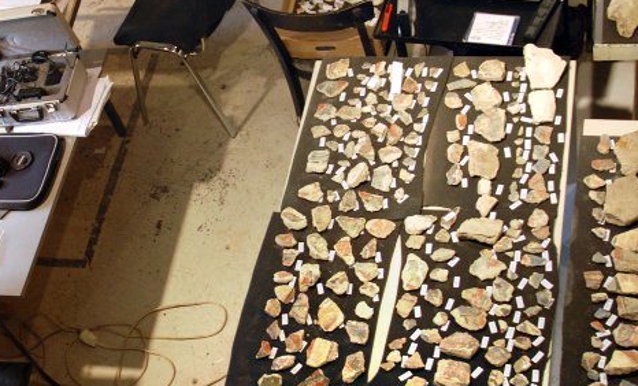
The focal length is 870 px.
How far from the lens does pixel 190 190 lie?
3887mm

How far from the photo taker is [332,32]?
11.4 ft

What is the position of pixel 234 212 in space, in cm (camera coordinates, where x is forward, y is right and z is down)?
(378, -37, 9)

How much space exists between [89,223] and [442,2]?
6.02ft

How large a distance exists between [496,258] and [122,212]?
1.98 m

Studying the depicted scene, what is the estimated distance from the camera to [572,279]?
238 cm

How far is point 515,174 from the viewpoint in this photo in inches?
101

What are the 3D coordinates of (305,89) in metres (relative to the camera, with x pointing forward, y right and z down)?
(4.22, -0.07, -0.50)

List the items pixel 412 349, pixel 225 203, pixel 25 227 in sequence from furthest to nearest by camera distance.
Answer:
pixel 225 203 > pixel 25 227 > pixel 412 349

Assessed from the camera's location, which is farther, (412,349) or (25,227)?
(25,227)

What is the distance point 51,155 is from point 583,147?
187 cm

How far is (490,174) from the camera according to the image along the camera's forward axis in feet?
8.48

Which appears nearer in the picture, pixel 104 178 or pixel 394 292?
pixel 394 292

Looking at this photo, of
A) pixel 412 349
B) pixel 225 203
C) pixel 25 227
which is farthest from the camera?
pixel 225 203

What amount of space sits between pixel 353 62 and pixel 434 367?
1.10 m

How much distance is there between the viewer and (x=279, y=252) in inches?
103

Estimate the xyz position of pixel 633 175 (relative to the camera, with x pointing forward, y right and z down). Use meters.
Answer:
(2.48, 0.84, -0.05)

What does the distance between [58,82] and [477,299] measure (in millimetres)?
1874

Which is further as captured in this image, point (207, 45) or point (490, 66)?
point (207, 45)

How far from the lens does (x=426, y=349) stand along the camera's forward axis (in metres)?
2.36

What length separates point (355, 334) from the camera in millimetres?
2423

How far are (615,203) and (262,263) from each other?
986 millimetres

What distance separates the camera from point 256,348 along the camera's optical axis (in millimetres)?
2461
